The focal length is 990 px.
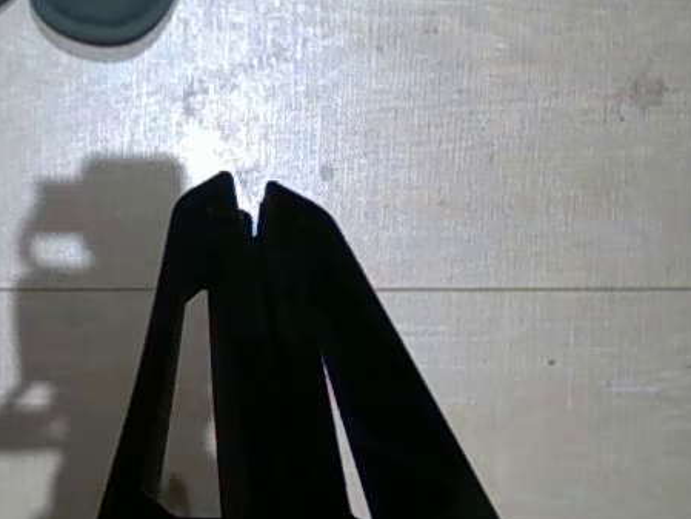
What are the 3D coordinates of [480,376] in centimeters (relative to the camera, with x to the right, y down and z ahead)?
(7.2, 6.4, 57.3)

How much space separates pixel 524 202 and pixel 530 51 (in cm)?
8.2

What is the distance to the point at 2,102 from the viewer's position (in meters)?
0.516

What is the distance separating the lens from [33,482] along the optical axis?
534mm

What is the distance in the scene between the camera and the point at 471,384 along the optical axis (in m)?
0.572

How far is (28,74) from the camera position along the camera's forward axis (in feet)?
1.698

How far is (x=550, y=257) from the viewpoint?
22.56 inches

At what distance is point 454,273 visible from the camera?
0.565m

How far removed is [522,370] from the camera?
57.6 cm

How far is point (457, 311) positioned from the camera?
0.567m

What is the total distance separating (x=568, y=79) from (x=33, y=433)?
13.83 inches

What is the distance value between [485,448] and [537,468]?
32 millimetres

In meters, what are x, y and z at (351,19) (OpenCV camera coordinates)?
(0.002, -0.130, 0.544)

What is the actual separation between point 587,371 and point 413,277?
111 mm

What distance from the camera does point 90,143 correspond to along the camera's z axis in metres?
0.526

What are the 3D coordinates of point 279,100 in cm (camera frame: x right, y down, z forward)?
(-3.7, -8.6, 54.1)

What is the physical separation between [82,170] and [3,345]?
106 mm

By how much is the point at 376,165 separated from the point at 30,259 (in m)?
0.196
